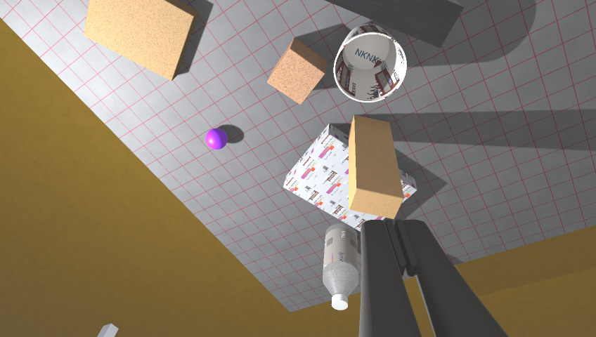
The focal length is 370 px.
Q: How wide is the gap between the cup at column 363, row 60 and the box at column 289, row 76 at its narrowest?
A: ~2.1 centimetres
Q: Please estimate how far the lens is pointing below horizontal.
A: ~54°
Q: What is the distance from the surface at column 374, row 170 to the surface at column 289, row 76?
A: ~19.3 centimetres
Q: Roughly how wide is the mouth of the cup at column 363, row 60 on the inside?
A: ~9.4 centimetres
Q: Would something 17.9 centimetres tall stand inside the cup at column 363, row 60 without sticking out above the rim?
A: nope
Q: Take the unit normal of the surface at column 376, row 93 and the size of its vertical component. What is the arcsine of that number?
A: ~6°
